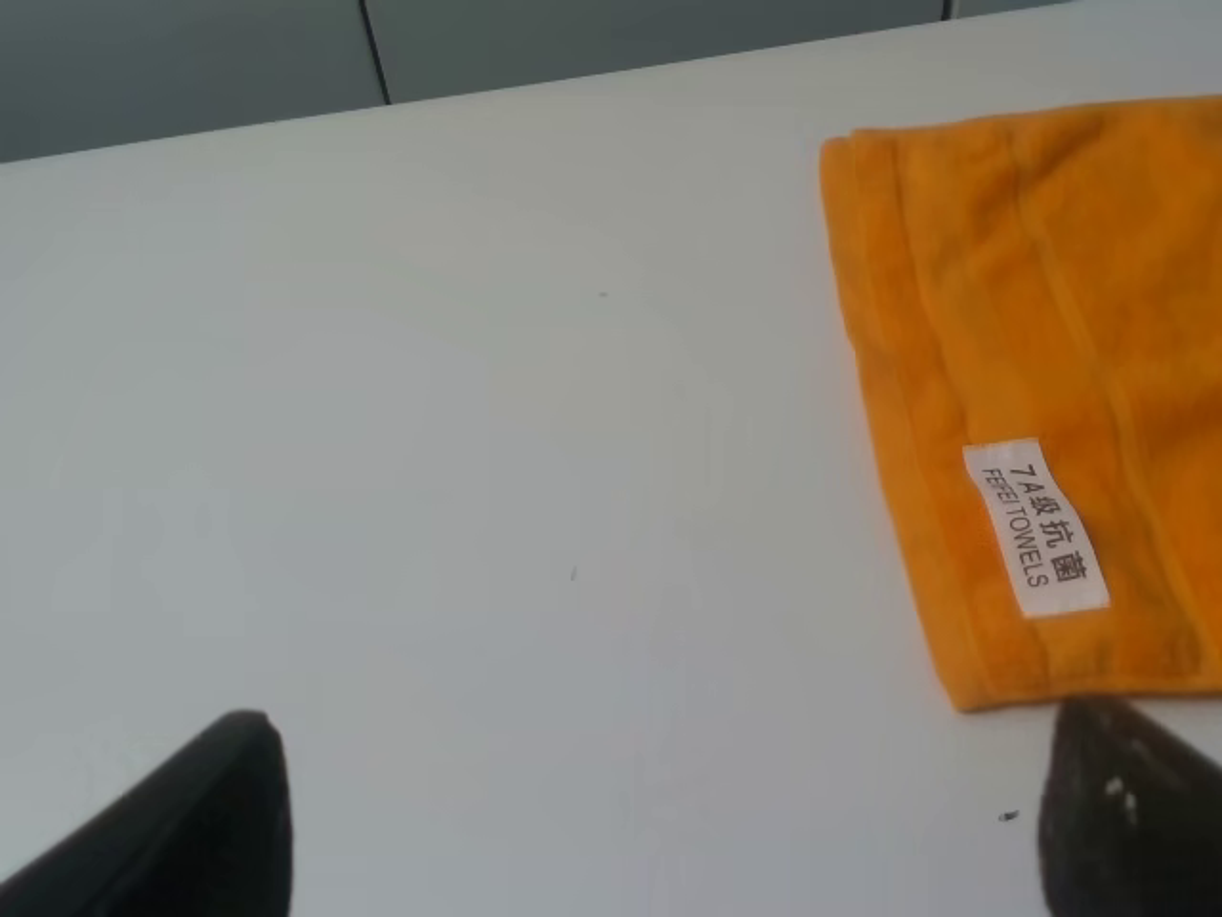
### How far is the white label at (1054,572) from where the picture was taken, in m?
Maybe 0.428 m.

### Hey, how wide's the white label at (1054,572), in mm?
Probably around 30 mm.

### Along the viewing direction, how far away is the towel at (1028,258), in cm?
52.9 cm.

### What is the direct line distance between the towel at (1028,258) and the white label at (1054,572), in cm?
Around 16.8 cm, point to point.

